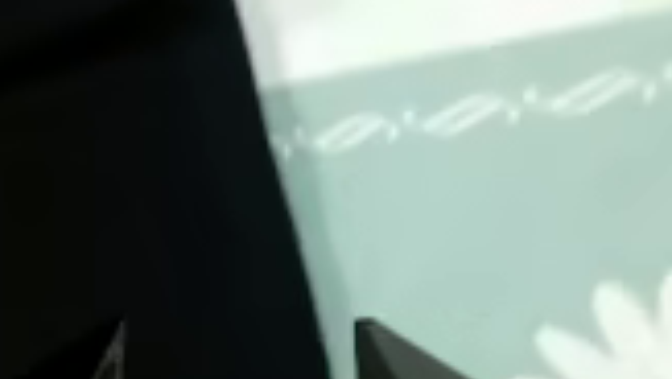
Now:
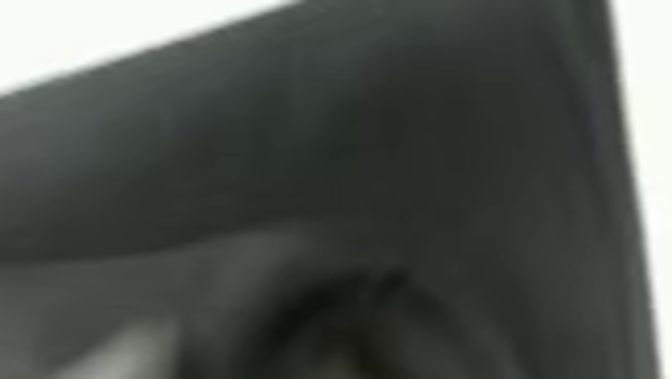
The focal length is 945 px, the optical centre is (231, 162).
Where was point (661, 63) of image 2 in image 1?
out of view
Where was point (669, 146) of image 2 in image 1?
out of view
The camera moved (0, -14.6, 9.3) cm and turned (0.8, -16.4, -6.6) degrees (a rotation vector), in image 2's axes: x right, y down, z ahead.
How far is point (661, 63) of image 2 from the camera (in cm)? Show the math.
In image 1: out of view, so can't triangulate
Depth ≈ 17.4 cm
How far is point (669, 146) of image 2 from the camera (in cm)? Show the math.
In image 1: out of view, so can't triangulate
Depth ≈ 17.6 cm
